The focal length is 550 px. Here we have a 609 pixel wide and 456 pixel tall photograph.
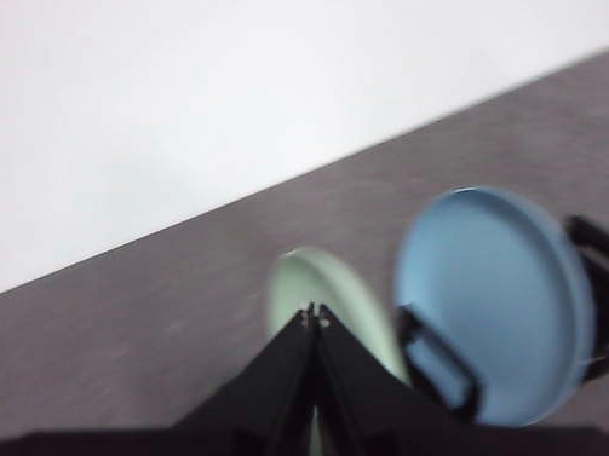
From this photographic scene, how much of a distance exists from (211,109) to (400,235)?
0.998ft

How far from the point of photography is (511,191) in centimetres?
73.3

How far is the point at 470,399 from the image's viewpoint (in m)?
0.465

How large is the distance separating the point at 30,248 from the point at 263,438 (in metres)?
0.761

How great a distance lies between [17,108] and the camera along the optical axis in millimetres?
644

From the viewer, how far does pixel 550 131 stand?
0.821 m

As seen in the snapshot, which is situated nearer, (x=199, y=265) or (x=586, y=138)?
(x=199, y=265)

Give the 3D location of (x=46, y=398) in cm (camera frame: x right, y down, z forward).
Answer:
(-27.8, 18.4, 60.7)

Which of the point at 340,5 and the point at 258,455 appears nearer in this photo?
the point at 258,455

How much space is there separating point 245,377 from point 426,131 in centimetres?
83.4

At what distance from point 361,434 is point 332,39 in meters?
0.744

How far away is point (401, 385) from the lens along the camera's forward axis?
9.2cm

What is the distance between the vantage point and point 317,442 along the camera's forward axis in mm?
411

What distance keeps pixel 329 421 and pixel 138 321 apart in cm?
61.4

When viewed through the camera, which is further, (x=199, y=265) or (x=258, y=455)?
(x=199, y=265)

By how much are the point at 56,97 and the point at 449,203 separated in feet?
1.542

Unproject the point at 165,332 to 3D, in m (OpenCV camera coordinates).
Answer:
(-0.163, 0.122, 0.654)

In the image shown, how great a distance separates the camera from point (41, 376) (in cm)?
63.1

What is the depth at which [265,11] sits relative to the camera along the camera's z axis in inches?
27.65

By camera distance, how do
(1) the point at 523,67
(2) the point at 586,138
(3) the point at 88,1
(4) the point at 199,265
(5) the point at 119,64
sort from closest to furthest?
1. (3) the point at 88,1
2. (5) the point at 119,64
3. (4) the point at 199,265
4. (2) the point at 586,138
5. (1) the point at 523,67

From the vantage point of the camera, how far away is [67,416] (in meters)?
0.583

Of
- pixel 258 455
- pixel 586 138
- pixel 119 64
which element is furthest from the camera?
pixel 586 138

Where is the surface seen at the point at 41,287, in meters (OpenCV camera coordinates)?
(-0.356, 0.080, 0.759)
